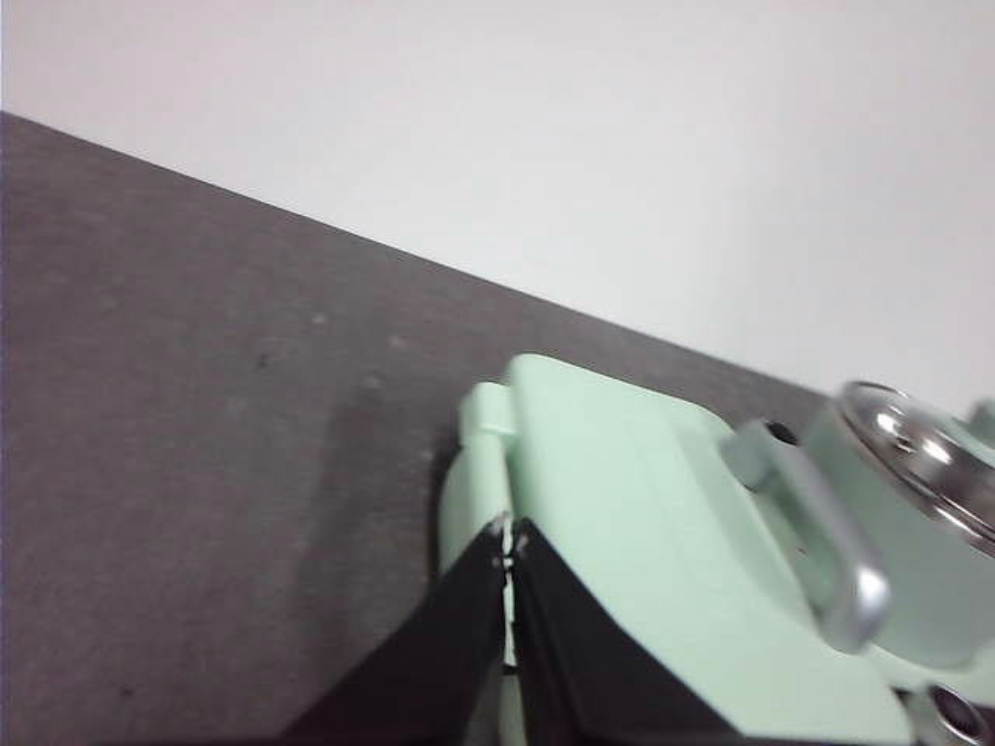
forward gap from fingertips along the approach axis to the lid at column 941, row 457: 261 millimeters.
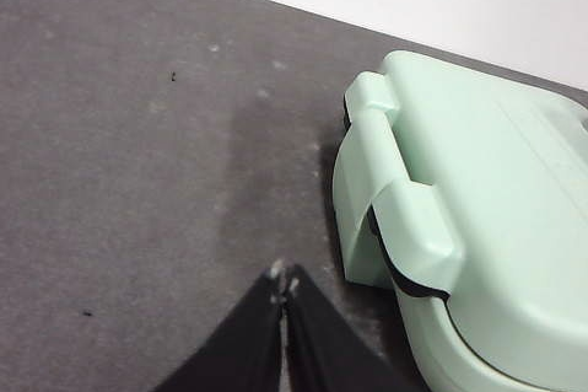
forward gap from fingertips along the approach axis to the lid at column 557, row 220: 125 millimeters.
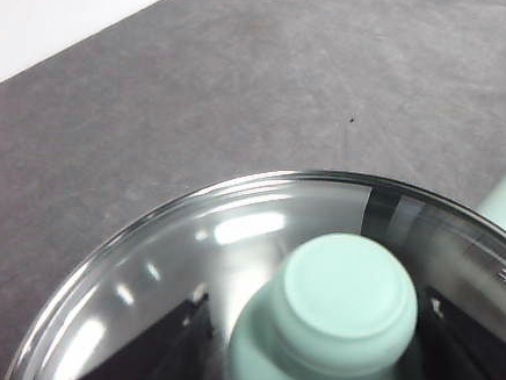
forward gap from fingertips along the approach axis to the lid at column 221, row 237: 61 millimeters.
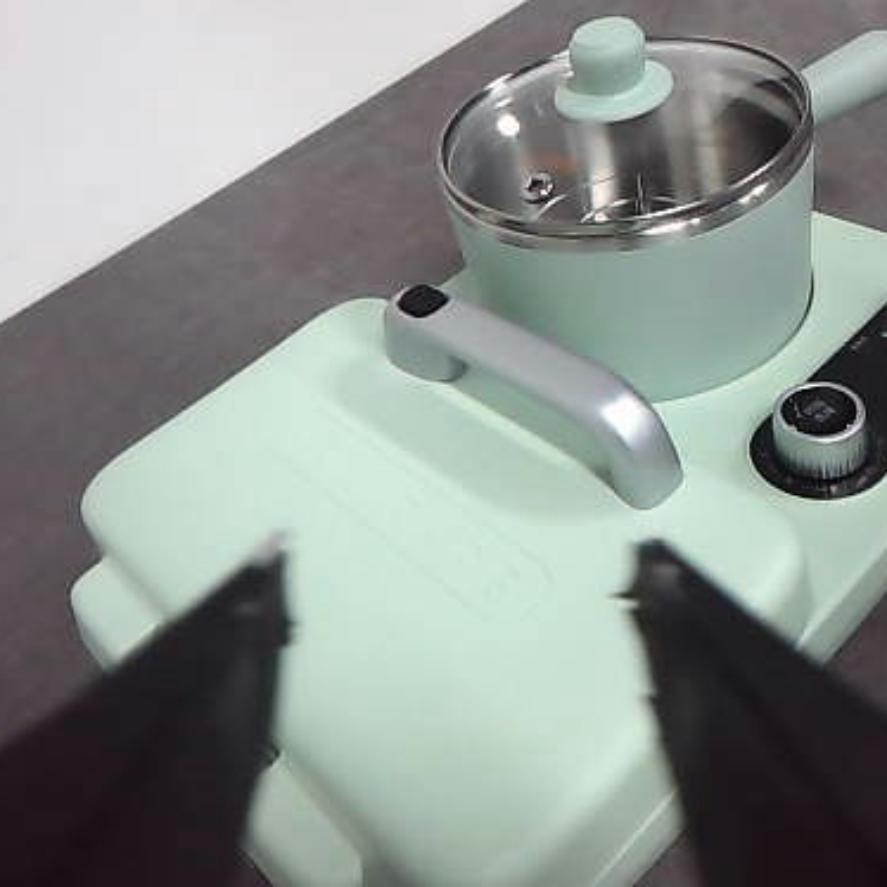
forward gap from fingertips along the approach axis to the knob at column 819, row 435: 250 millimeters.
